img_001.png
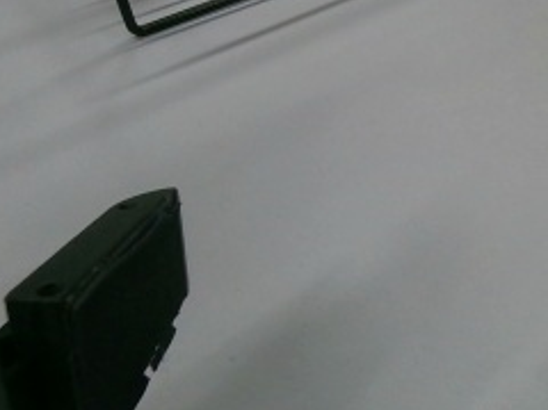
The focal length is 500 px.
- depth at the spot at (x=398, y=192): 16.1 cm
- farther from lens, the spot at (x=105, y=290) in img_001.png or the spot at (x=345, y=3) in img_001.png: the spot at (x=345, y=3) in img_001.png
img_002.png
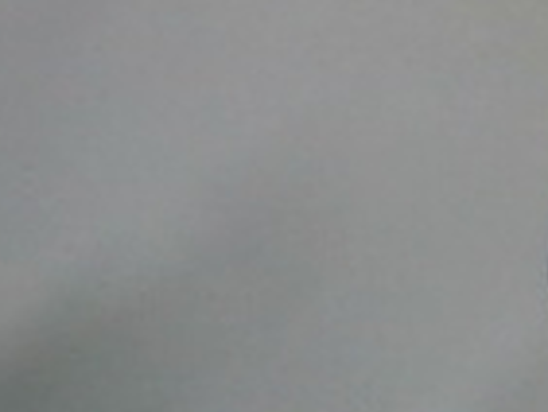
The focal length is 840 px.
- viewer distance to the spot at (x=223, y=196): 15.8 cm
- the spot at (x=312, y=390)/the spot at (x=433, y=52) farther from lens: the spot at (x=433, y=52)
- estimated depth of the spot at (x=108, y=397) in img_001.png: 7.2 cm
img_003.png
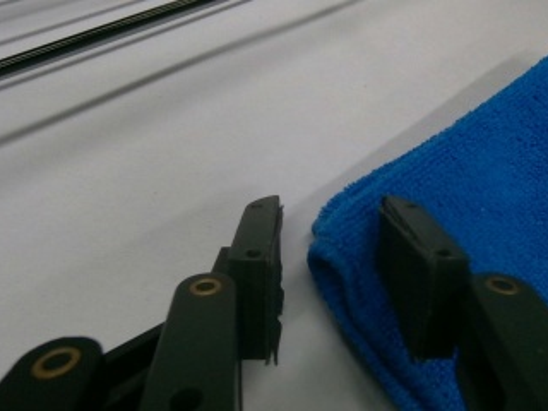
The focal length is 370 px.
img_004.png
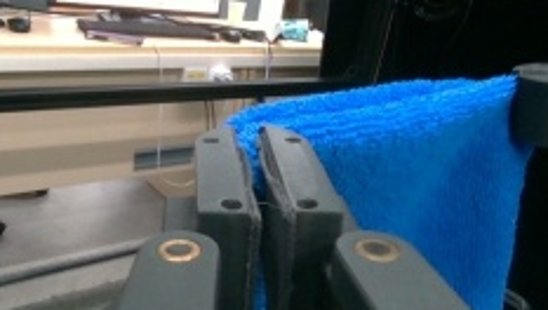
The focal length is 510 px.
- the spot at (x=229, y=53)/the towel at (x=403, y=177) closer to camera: the towel at (x=403, y=177)
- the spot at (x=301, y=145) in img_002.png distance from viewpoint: 16.8 cm
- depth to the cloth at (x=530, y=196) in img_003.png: 11.1 cm
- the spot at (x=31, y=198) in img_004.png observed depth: 188.2 cm
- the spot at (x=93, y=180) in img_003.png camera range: 11.8 cm
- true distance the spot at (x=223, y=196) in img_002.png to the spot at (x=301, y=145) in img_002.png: 2.0 cm
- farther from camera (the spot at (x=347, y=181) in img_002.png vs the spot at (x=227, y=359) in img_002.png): the spot at (x=347, y=181) in img_002.png
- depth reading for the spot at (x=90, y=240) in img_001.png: 7.7 cm
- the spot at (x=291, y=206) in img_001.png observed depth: 16.0 cm
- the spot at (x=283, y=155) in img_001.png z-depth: 17.1 cm
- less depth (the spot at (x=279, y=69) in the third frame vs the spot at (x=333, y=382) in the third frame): the spot at (x=333, y=382) in the third frame
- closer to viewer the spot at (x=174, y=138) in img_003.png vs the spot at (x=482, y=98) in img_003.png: the spot at (x=174, y=138) in img_003.png
